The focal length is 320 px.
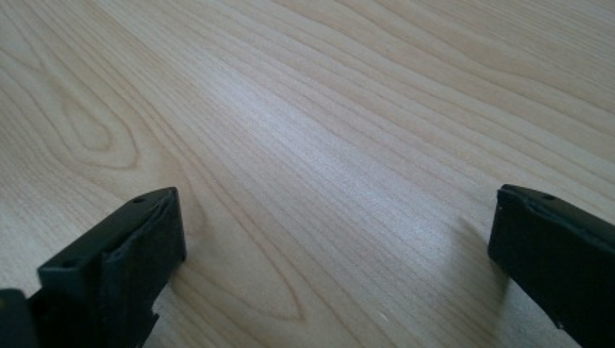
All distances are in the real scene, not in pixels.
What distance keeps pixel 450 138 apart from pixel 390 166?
1.01 inches

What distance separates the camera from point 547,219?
67 mm

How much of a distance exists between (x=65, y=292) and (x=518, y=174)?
0.126 meters

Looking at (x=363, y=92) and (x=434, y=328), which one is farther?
(x=363, y=92)

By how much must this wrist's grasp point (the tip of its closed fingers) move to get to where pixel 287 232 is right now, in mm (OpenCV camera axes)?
(-15, 10, -15)

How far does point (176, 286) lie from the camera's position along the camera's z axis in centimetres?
9.0

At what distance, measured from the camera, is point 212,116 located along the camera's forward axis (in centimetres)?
11.7

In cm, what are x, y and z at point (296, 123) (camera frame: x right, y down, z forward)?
(-0.3, -1.9, 11.5)

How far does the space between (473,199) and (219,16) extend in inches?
5.11

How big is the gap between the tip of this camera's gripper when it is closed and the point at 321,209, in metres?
0.013

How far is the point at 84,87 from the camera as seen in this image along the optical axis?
4.87 inches

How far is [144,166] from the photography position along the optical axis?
0.353 feet

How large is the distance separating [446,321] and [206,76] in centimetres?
11.9

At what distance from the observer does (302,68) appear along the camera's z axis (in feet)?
0.419

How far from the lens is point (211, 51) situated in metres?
0.133

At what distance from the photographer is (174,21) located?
0.465 feet

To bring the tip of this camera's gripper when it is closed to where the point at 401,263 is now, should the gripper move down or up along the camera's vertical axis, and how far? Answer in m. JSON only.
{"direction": "down", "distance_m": 0.018}

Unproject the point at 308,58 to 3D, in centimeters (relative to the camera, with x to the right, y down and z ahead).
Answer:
(0.1, -4.8, 13.1)

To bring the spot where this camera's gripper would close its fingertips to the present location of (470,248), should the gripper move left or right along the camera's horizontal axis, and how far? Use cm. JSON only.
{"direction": "right", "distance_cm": 4.1}

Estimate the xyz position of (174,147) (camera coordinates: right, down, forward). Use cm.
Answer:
(-4.6, -1.0, 11.1)

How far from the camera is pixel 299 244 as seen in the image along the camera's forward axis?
9.5 cm

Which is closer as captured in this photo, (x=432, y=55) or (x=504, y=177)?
(x=504, y=177)

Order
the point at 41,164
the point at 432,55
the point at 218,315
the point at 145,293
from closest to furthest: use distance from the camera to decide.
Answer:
the point at 145,293 → the point at 218,315 → the point at 41,164 → the point at 432,55

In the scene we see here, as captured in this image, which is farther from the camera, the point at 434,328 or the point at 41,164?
the point at 41,164

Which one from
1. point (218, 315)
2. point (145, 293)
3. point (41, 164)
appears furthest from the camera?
point (41, 164)

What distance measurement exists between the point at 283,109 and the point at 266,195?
0.116ft
